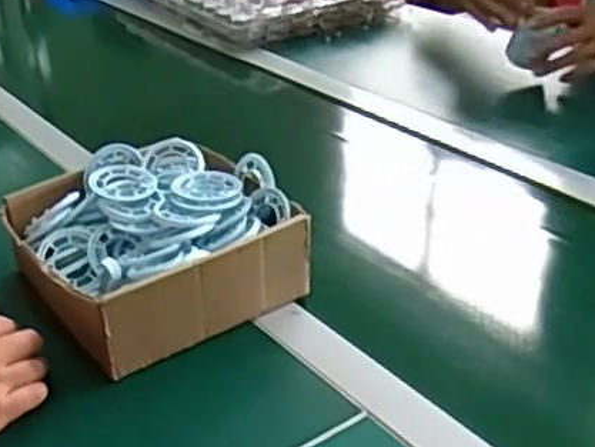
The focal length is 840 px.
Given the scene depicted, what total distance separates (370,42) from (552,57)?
13.95 inches

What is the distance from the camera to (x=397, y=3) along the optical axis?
1.387 m

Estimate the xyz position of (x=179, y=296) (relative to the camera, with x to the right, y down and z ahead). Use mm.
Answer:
(-87, 53, 605)

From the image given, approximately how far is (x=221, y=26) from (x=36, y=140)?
13.52 inches

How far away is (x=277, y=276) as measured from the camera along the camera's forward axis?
2.195 feet

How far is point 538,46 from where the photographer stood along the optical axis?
109.3 centimetres

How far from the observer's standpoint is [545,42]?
1.089 metres

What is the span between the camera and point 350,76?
1405 mm

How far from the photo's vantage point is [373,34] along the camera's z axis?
1393 millimetres

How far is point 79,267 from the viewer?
0.687m

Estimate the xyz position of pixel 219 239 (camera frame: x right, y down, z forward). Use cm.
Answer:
(-6.4, 1.3, 67.6)

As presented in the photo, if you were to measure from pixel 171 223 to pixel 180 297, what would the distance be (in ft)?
0.314

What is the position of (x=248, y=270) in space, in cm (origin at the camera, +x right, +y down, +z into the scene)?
(-3.9, 3.6, 64.6)

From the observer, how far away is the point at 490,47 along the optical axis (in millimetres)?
1436

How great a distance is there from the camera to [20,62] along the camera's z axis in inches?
109.02

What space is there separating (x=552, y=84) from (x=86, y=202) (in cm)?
66.1
